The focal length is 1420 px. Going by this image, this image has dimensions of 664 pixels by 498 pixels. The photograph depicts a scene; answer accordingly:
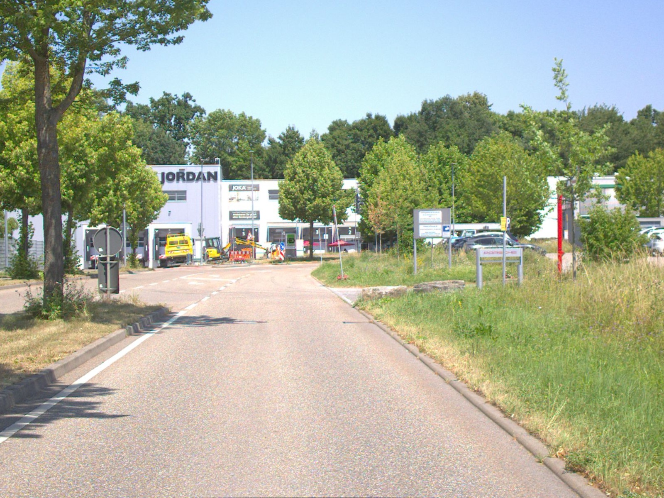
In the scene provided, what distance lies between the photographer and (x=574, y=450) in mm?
9163

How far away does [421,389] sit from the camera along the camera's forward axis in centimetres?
1400

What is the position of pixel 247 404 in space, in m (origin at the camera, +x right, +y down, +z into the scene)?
(-0.74, 1.38, 12.63)

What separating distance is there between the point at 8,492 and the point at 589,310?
14125 millimetres

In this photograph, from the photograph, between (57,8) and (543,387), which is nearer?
(543,387)

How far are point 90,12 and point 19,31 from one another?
1112mm

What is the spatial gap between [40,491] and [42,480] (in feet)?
1.04

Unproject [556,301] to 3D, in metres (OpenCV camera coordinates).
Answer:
(3.86, 0.89, 24.54)

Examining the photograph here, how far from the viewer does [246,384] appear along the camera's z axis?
14330 millimetres

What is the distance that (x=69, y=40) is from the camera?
21431mm

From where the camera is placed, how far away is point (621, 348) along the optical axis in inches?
620

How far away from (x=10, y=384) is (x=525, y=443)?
5153 mm

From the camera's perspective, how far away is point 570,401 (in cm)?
1135

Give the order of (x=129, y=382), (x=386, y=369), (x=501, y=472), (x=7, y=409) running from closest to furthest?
(x=501, y=472) → (x=7, y=409) → (x=129, y=382) → (x=386, y=369)

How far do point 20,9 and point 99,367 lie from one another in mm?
5357

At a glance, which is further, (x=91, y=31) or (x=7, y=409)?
(x=91, y=31)

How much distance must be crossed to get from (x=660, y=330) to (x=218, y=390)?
5.16 m

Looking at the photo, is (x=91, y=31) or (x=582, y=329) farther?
(x=91, y=31)

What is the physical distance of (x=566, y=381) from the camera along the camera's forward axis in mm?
12037

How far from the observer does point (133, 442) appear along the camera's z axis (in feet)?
34.1

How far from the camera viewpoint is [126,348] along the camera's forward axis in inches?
755

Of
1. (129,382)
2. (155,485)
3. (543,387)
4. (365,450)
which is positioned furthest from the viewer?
(129,382)

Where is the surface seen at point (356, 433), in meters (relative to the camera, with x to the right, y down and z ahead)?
(0.19, 1.42, 11.05)
